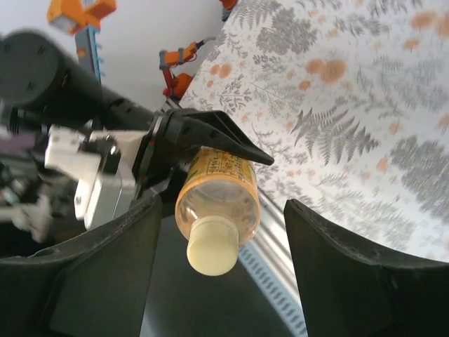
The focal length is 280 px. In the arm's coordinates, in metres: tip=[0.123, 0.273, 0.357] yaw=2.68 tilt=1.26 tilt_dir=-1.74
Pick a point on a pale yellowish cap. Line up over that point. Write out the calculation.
Pale yellowish cap: at (210, 246)
Spot straight below the gripper: (383, 230)
Offset right in the image ≈ -0.013 m
Offset up in the image ≈ -0.023 m
Image right, in the arm's axes = (cos(yaw), sin(yaw)) = (cos(2.68), sin(2.68)) = (-0.895, 0.445)
Image up, in the arm's axes = (-sin(yaw), cos(yaw)) = (-0.445, -0.895)
Move = offset right * image right + offset up * image up = -0.013 * (-0.895, 0.445) + (-0.023) * (-0.445, -0.895) = (0.022, 0.015) m
New position = tip + move = (0.123, 0.273) + (0.022, 0.015) = (0.145, 0.288) m
Length of the move = sqrt(0.022^2 + 0.015^2) = 0.027 m
Lined up to begin with (within 0.02 m)? 0.027 >= 0.02, so no
